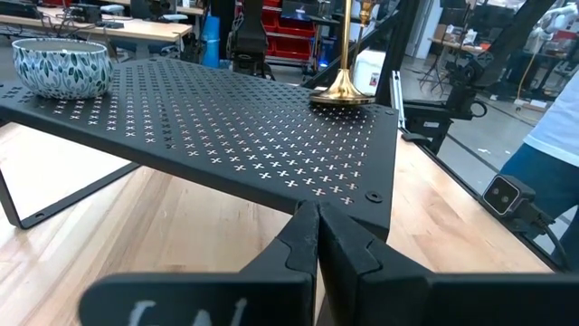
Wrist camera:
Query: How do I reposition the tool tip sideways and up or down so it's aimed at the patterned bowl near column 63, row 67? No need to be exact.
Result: Left by 17 cm, then up by 5 cm
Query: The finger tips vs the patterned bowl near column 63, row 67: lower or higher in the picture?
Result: Lower
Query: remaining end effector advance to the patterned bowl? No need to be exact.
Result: Around 12 cm
